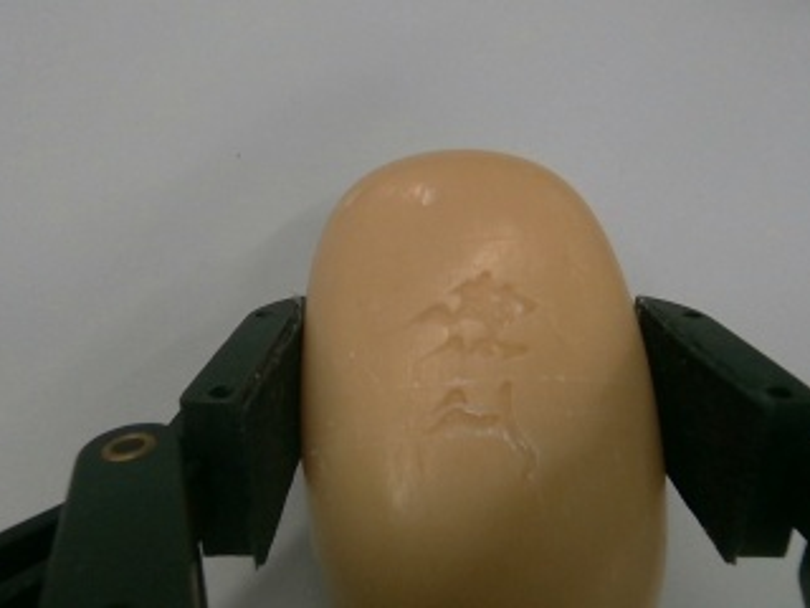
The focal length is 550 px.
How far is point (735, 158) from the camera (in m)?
0.15
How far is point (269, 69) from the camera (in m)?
0.16
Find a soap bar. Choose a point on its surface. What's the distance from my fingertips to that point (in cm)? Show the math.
Where the fingertips would meet: pixel (462, 335), depth ≈ 11.2 cm
Soap bar: pixel (484, 477), depth ≈ 7.1 cm
Ahead = object depth - fingertip depth = 7.1 - 11.2 = -4.1 cm
Right of the fingertips ≈ -0.1 cm
Down from the fingertips ≈ 1.6 cm
Straight-line distance = √(ahead² + right² + down²) = √((-4.1)² + (-0.1)² + 1.6²) = 4.4 cm
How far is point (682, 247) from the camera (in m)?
0.14
